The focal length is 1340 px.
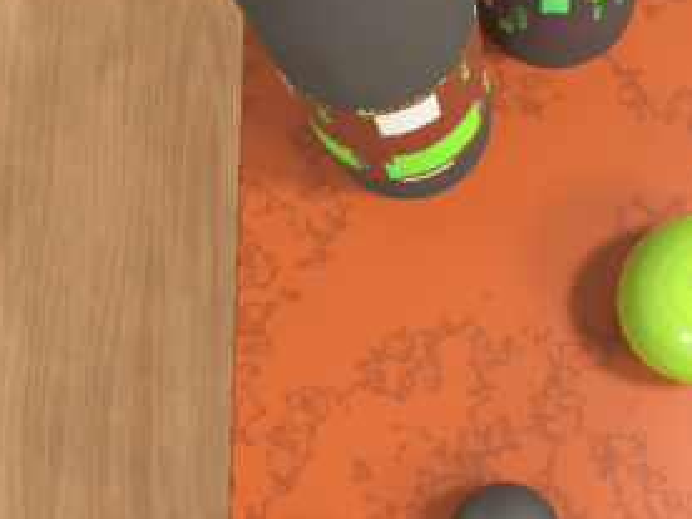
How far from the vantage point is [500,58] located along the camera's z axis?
0.707 metres

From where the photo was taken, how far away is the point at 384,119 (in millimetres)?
560

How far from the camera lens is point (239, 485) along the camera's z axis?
687mm

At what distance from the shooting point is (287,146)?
0.715 m

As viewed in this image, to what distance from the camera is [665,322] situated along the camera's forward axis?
600 mm

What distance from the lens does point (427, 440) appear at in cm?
67.6

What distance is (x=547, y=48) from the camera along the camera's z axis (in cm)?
67.2

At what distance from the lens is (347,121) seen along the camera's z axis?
0.568 m
